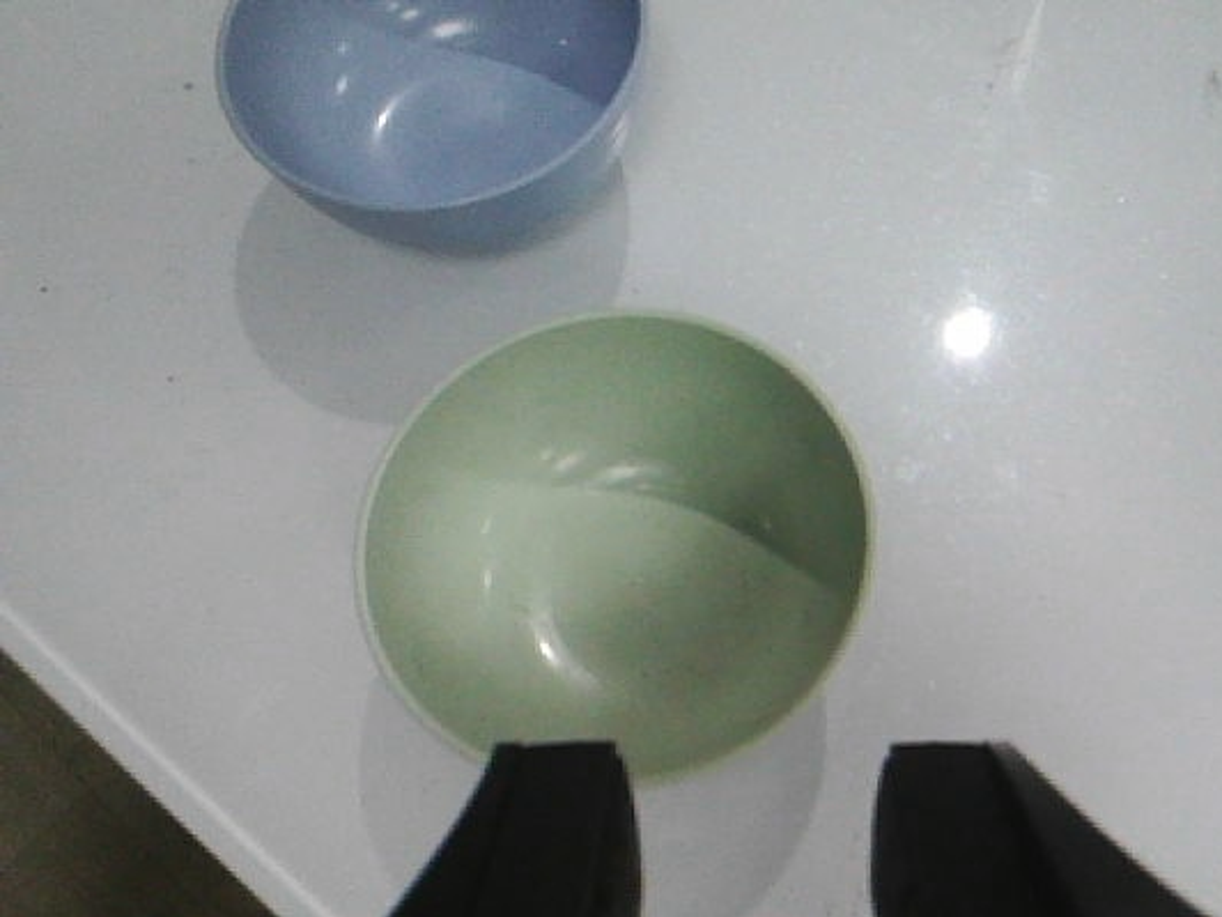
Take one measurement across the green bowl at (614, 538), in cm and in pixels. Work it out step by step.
Physical size ≈ 12.8 cm
Edge pixels: (365, 508), (864, 572)
Size in pixels = √((864 - 365)² + (572 - 508)²) = 503 px
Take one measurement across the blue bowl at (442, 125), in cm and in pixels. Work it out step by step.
Physical size ≈ 11.7 cm
Edge pixels: (233, 125), (623, 125)
Size in pixels = 623 - 233 = 390 px
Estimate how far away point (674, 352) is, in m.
0.310
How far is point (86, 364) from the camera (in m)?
0.381
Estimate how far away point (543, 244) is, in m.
0.391
